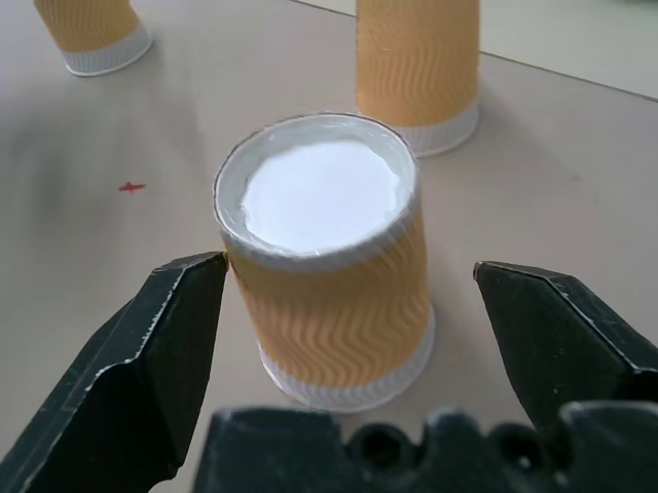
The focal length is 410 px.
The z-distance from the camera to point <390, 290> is 10.8 cm.
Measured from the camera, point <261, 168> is 10.6 cm away.
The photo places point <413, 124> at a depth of 20.7 cm.
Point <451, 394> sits 13.7 cm from the camera.
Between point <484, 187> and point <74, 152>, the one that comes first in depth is point <484, 187>.
